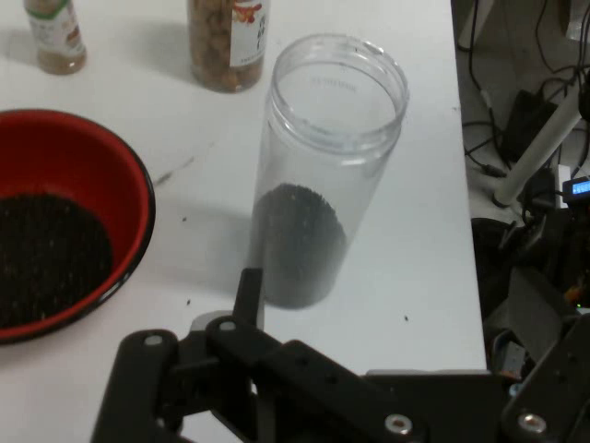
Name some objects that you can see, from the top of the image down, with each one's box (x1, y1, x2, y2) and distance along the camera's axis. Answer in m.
1. jar of nuts: [188, 0, 269, 92]; 0.420 m
2. small spice bottle: [24, 0, 87, 75]; 0.419 m
3. clear plastic jar: [248, 35, 408, 307]; 0.259 m
4. red bowl: [0, 110, 155, 343]; 0.374 m

